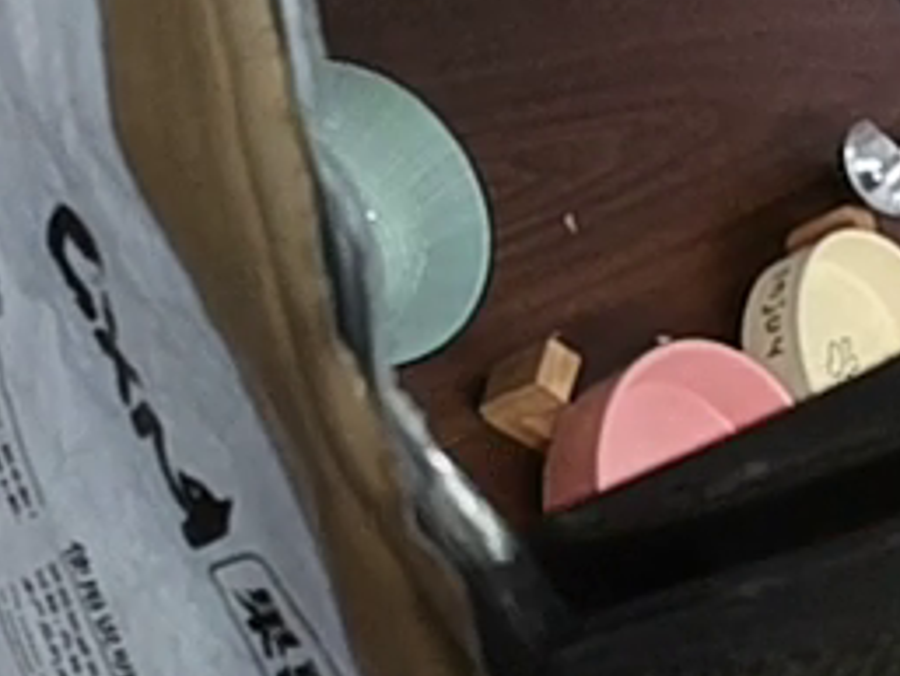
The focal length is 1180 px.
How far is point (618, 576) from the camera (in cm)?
9.2
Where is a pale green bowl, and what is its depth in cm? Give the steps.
Location: (400, 162)
Endpoints: (369, 72), (454, 339)
Apparent span = √((454 - 369)² + (339 - 72)²) = 280 px
Real span ≈ 10.0 cm
Distance = focal length · real span / apparent span = 1180 · 10.0 / 280 = 42.1 cm
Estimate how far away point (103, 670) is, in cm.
14.8
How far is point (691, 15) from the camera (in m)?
0.635
